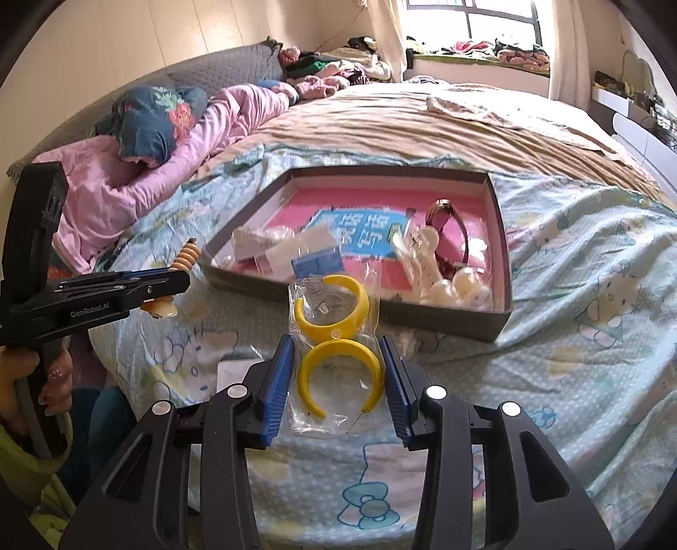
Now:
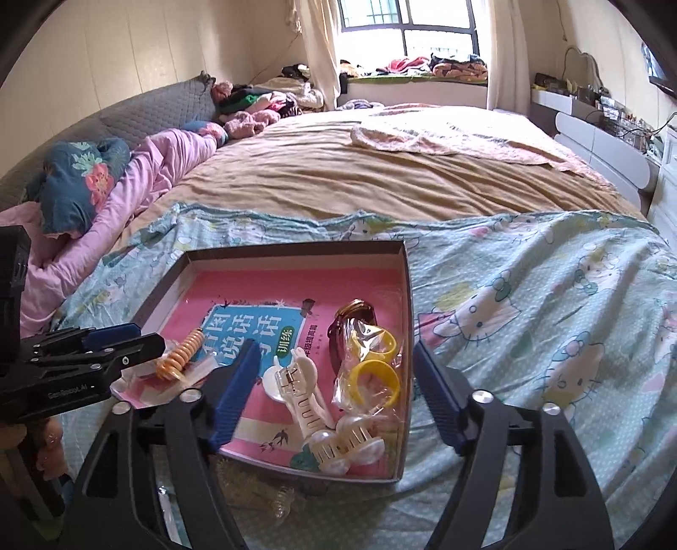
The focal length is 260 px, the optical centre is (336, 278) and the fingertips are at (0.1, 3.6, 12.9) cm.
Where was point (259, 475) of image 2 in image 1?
[385, 320]
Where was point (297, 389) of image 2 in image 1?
[421, 247]
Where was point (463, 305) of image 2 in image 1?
[534, 224]
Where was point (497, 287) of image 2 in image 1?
[558, 218]
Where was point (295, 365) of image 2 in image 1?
[418, 233]
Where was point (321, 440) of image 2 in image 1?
[442, 285]
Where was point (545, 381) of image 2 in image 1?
[598, 288]
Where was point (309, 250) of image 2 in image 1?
[408, 172]
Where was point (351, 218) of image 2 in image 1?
[440, 159]
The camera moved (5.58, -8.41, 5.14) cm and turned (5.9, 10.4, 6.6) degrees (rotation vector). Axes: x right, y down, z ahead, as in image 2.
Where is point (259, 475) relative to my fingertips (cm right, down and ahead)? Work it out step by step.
In image 1: (385, 320)
Lens distortion: too large to triangulate
Depth ≈ 13.1 cm
Right of the camera ≈ -5.1 cm
Down from the camera ≈ 13.2 cm
From the fingertips = (right, down, depth) - fingertips = (-5.1, 13.2, 13.1) - (0.1, 3.6, 12.9) = (-5.2, 9.6, 0.2) cm
Between the fingers? no
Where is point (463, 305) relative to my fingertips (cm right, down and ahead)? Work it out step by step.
In image 1: (534, 224)
Lens distortion: too large to triangulate
Depth ≈ 22.1 cm
Right of the camera ≈ 11.9 cm
Down from the camera ≈ 2.5 cm
From the fingertips = (right, down, depth) - fingertips = (11.9, 2.5, 22.1) - (0.1, 3.6, 12.9) = (11.8, -1.1, 9.2) cm
Between the fingers? no
